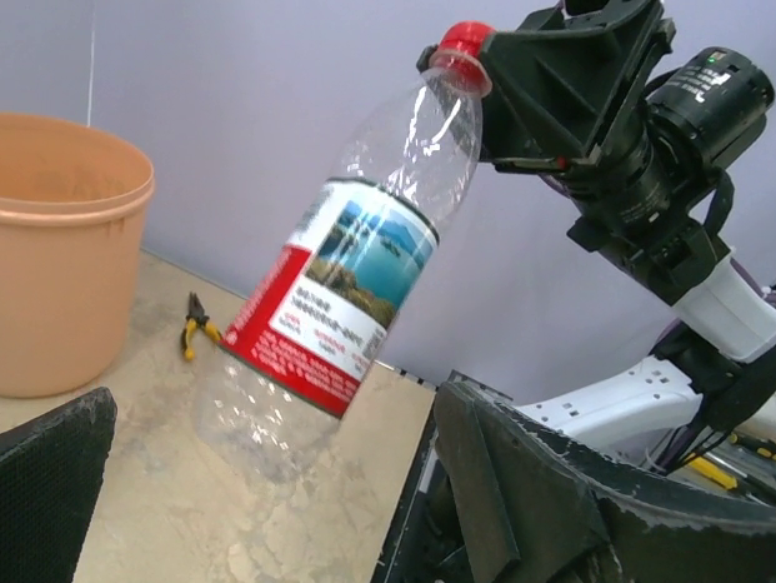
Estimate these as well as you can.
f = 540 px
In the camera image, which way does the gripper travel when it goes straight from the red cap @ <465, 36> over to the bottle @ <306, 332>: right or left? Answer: left
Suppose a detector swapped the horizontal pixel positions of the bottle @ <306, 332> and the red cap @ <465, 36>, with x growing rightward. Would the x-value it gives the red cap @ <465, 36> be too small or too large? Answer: too small
